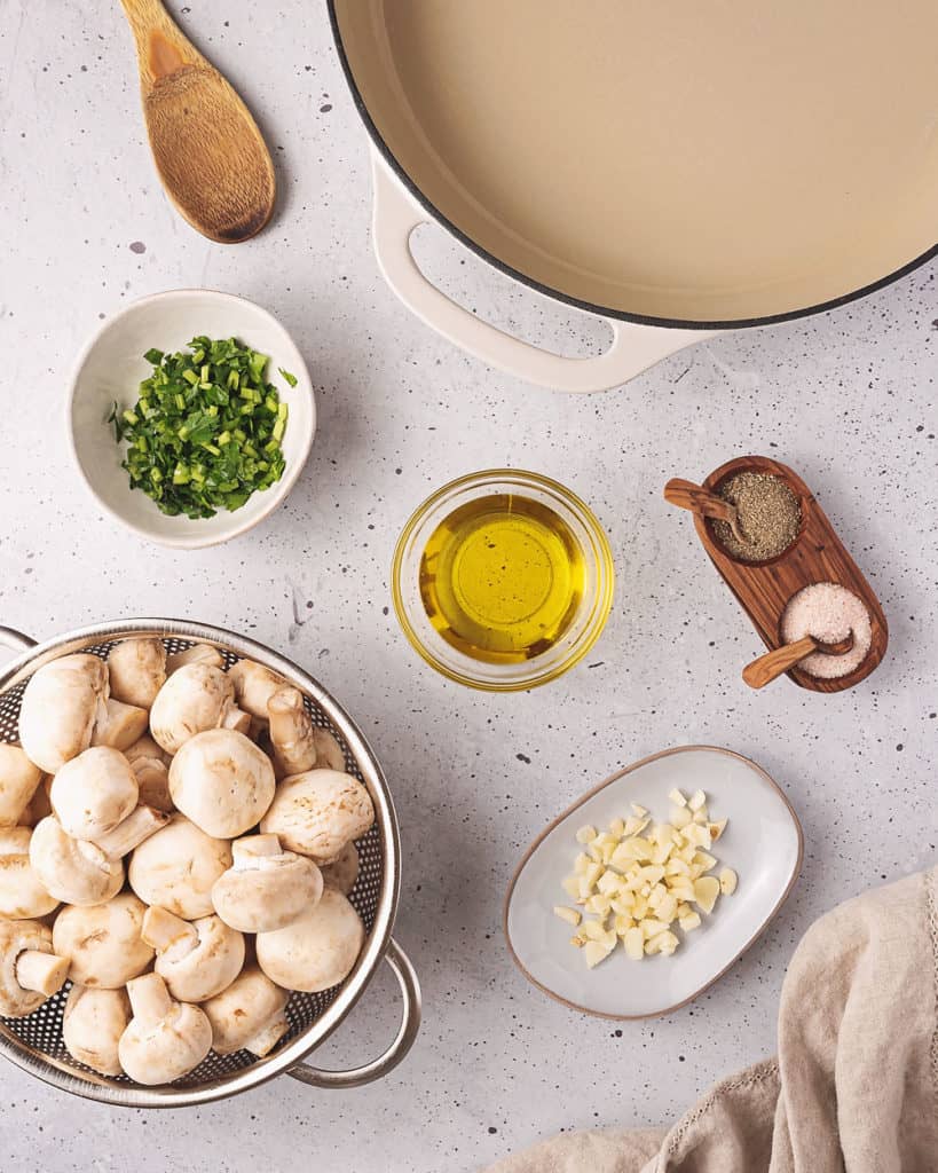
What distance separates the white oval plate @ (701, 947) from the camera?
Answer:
It's roughly 716 mm from the lens.
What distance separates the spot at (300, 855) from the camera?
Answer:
It's roughly 621 mm from the lens.
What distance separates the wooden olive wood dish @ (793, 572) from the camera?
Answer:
It's roughly 698 mm from the lens.
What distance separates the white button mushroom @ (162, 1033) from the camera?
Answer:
It's roughly 608 mm from the lens.
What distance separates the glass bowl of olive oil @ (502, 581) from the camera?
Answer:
It's roughly 725 mm from the lens.
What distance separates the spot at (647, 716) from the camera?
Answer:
It's roughly 715 mm from the lens.
